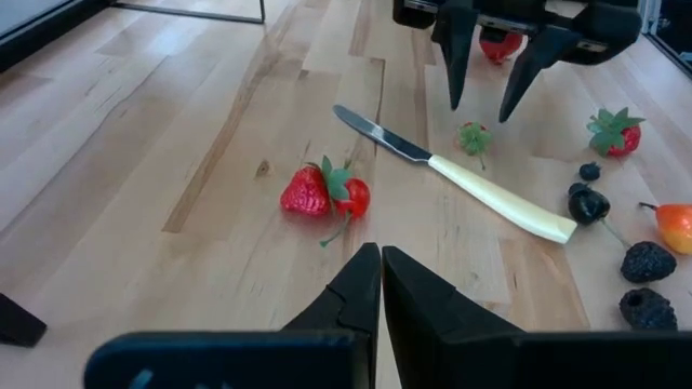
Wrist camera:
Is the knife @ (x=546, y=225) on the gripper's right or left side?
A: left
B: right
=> B: right
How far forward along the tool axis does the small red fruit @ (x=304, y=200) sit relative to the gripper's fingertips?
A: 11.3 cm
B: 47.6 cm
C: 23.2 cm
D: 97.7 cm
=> A: 11.3 cm
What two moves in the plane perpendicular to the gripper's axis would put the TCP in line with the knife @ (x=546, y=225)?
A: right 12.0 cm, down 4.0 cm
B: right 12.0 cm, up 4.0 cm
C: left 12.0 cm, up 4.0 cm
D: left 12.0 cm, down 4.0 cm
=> A: right 12.0 cm, down 4.0 cm
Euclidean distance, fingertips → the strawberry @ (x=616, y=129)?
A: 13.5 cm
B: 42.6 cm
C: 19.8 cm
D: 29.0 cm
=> D: 29.0 cm
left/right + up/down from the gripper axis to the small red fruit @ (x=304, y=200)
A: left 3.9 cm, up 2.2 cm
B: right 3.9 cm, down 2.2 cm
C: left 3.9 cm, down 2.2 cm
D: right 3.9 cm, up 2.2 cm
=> C: left 3.9 cm, down 2.2 cm
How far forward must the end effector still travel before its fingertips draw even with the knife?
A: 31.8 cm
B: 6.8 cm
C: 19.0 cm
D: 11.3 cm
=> D: 11.3 cm
